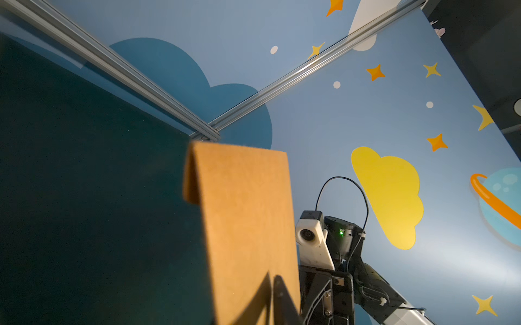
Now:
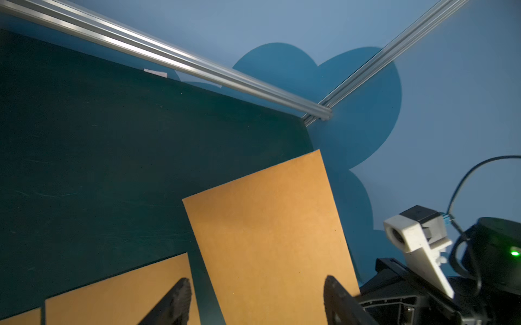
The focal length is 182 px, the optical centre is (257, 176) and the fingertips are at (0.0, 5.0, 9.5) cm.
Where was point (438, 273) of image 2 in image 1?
[329, 256]
